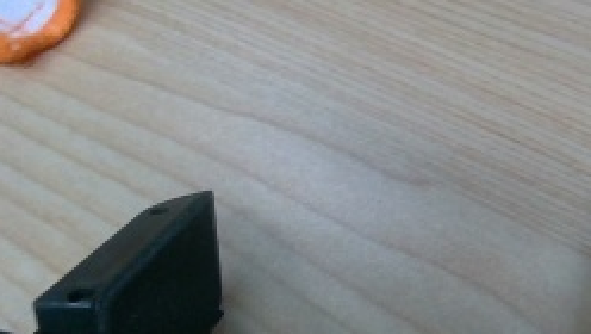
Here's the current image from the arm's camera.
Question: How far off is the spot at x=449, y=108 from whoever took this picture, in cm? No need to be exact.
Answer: 12cm

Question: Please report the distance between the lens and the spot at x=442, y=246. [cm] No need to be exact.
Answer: 10cm

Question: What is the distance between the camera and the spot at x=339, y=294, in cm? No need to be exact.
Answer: 10cm

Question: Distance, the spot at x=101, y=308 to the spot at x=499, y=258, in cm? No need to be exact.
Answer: 7cm

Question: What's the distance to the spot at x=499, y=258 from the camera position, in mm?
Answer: 99mm

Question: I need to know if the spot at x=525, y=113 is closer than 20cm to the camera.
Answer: yes

